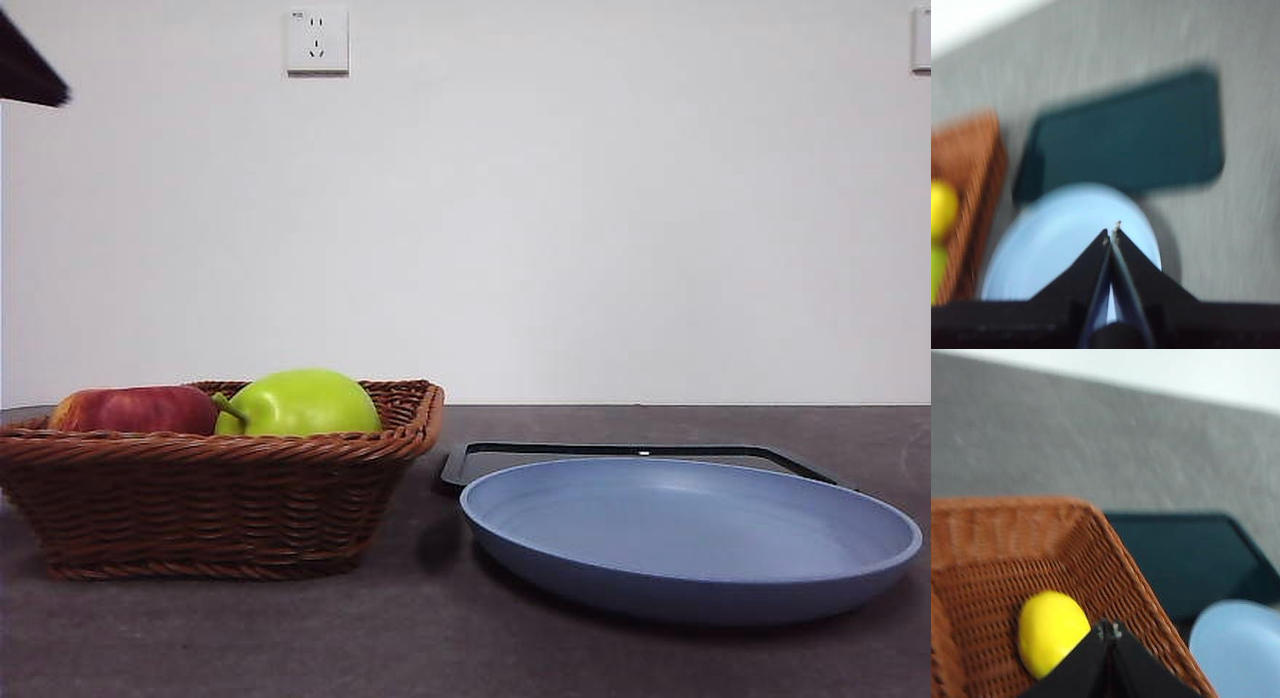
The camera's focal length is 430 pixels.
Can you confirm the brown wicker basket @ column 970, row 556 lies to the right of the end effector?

No.

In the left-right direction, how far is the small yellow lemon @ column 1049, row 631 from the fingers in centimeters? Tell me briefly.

Looks like 4 cm left.

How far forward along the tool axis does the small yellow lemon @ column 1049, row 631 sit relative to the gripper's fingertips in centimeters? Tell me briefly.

16 cm or so.

